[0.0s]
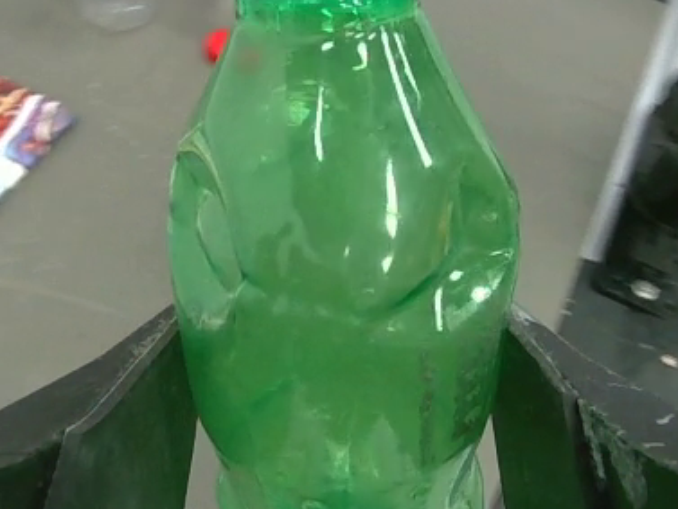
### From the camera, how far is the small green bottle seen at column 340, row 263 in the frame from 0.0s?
Around 104 mm

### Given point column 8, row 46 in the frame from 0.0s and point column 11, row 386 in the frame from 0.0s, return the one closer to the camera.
Point column 11, row 386 in the frame from 0.0s

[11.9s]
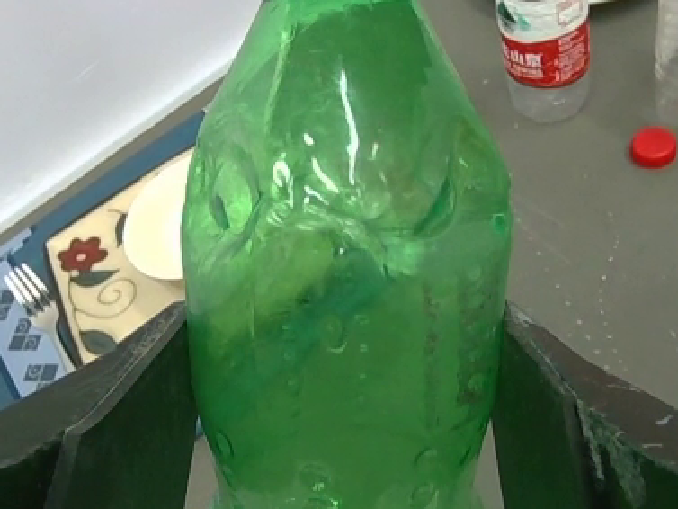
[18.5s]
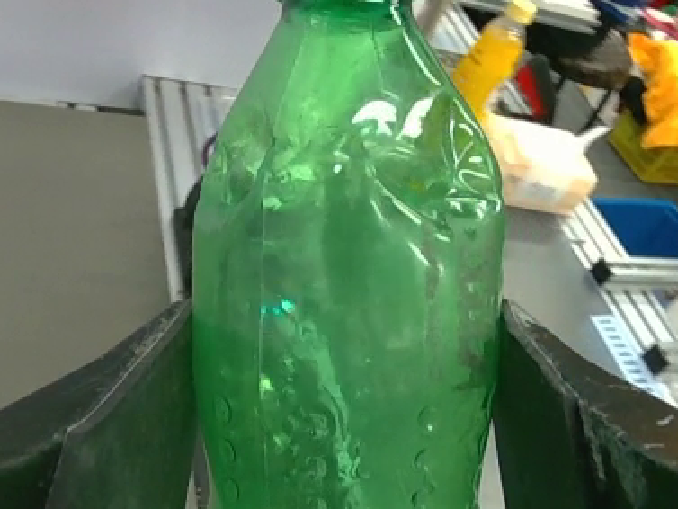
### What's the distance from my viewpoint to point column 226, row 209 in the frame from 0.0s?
Around 108 mm

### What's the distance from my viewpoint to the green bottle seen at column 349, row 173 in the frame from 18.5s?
Around 114 mm

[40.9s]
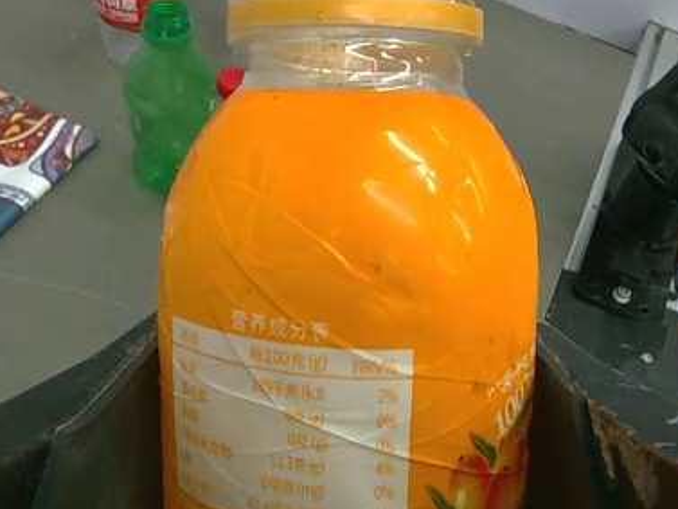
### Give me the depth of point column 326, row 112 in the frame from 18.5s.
Around 117 mm

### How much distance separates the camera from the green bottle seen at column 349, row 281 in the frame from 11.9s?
Around 108 mm

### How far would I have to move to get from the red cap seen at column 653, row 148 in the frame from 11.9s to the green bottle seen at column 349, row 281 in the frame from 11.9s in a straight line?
Around 467 mm

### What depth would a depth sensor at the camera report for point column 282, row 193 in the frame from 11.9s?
Around 107 mm

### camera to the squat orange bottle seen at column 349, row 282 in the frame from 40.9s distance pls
Around 87 mm

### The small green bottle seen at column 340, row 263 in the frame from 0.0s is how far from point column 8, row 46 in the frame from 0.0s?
Around 526 mm

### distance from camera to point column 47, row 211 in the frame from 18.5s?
Around 623 mm

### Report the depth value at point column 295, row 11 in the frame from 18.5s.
Around 132 mm

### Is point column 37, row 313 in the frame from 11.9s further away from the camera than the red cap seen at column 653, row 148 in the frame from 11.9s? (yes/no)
Yes

